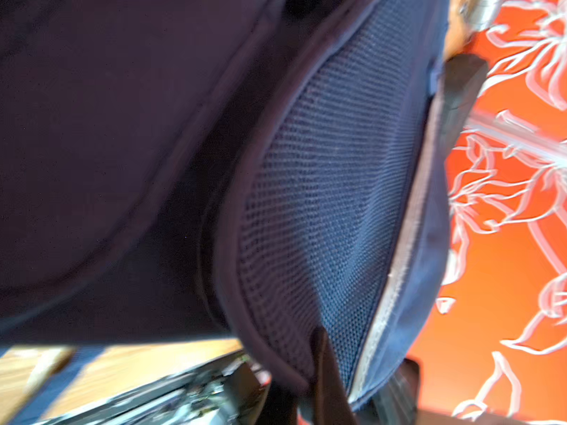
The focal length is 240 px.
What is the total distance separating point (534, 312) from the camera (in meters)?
0.499

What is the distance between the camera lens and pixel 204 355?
0.381 metres

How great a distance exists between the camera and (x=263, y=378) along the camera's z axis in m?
0.481

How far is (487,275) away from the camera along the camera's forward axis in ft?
1.821

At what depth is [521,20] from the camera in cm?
38.1

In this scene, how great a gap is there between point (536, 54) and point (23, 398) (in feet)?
2.711

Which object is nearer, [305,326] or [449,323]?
[305,326]

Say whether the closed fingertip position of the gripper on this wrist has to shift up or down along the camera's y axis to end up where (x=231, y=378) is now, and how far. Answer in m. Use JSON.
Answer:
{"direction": "down", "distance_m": 0.243}

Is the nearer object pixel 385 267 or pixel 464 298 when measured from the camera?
pixel 385 267

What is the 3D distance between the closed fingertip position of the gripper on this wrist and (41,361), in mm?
222

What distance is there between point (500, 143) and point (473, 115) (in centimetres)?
10.0

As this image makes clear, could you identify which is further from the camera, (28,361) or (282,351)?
(28,361)

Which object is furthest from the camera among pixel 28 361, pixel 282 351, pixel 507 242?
pixel 507 242

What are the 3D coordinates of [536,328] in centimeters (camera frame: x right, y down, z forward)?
(56.7, 24.3, 49.3)

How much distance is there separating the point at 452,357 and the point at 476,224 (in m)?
0.319

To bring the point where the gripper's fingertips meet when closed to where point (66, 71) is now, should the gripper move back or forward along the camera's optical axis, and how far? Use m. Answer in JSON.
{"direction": "back", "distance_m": 0.026}

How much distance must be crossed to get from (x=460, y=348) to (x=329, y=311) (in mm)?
668

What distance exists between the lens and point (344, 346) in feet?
0.365

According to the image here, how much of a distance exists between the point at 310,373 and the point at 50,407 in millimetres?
286

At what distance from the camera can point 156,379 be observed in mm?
324

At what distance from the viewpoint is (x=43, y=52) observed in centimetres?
6.7

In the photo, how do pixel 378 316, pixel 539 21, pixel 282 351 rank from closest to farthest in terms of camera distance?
pixel 282 351 → pixel 378 316 → pixel 539 21

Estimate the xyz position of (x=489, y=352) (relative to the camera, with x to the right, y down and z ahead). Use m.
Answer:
(0.483, 0.306, 0.527)

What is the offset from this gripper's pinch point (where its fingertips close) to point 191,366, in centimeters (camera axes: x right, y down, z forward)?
(-14.1, 16.5, 27.5)

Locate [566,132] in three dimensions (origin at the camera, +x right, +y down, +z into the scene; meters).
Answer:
(0.645, -0.171, 0.484)

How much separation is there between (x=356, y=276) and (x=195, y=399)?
0.445m

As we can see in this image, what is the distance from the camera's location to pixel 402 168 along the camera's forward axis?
0.409 ft
